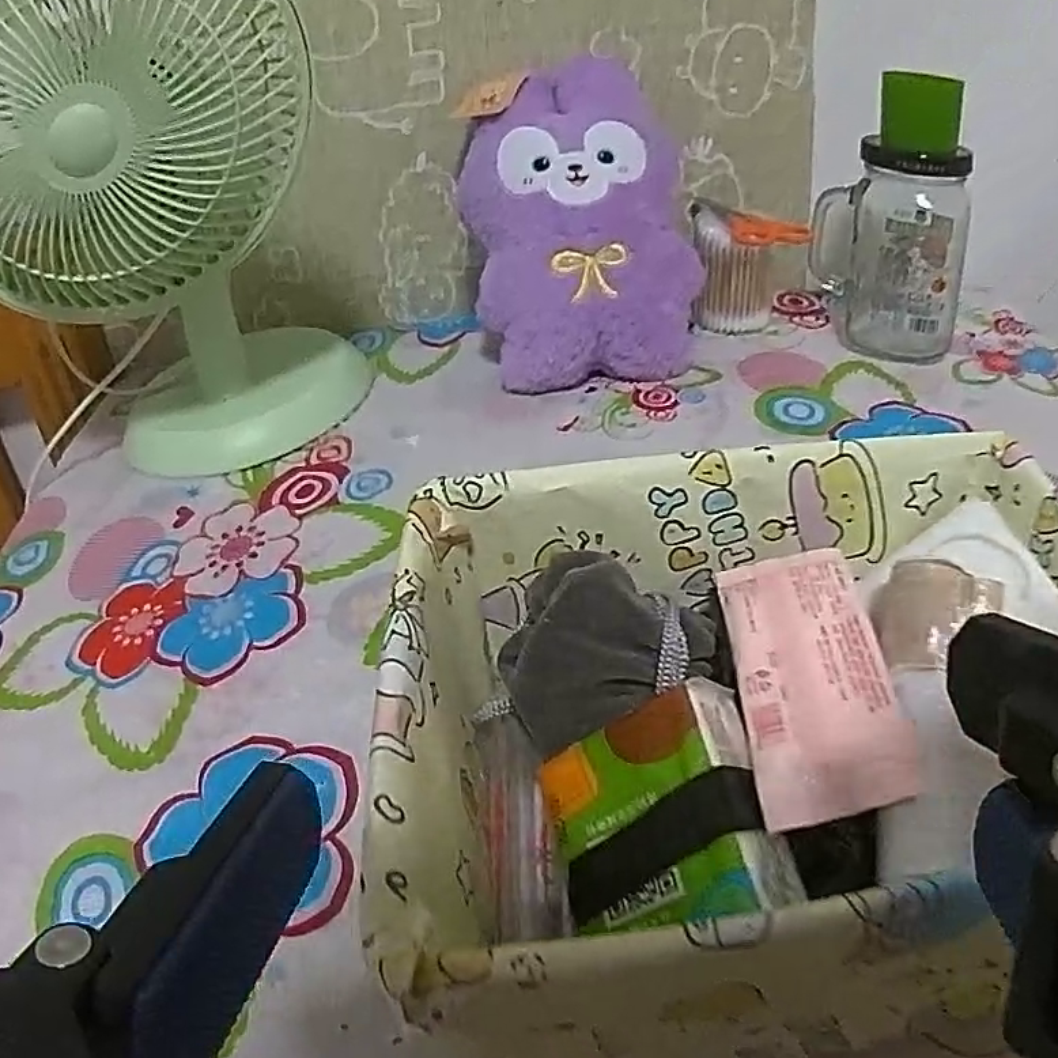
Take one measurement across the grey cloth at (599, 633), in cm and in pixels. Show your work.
Real size ≈ 5.1 cm
Edge pixels: (504, 681), (668, 599)
Size in the image = √((668 − 504)² + (681 − 599)²) = 183 px
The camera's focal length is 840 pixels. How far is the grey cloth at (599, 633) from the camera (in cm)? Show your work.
Distance from the camera = focal length × real size ÷ size in the image = 840 × 5.1 ÷ 183 = 23.4 cm
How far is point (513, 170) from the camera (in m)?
0.463
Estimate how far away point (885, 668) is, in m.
0.205
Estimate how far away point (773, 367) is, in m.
0.510
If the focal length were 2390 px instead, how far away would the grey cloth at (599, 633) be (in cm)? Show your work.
Distance from the camera = focal length × real size ÷ size in the image = 2390 × 5.1 ÷ 183 = 66.6 cm
